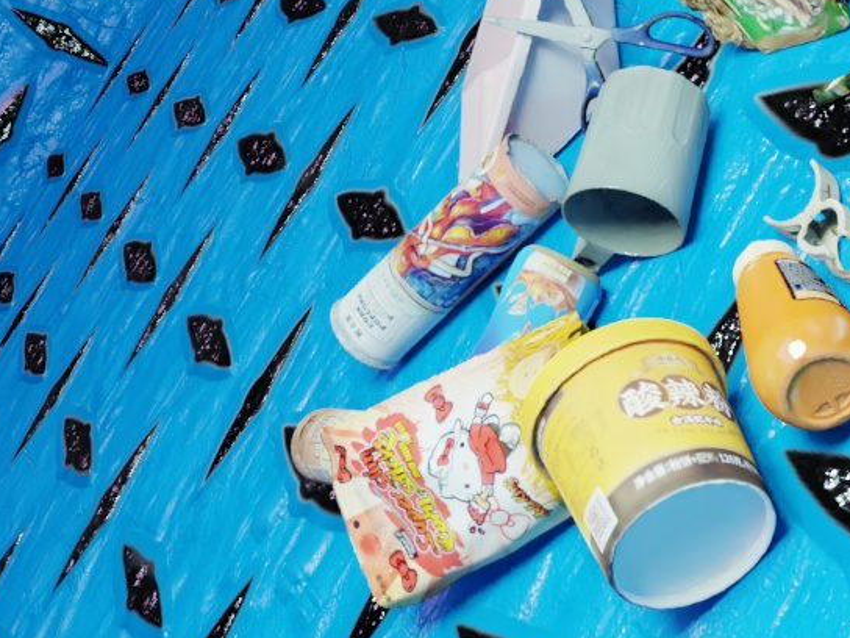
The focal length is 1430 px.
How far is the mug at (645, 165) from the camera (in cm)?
98.2
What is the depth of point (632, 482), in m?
0.708
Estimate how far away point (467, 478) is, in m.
0.860
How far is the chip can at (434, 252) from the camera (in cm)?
112.3
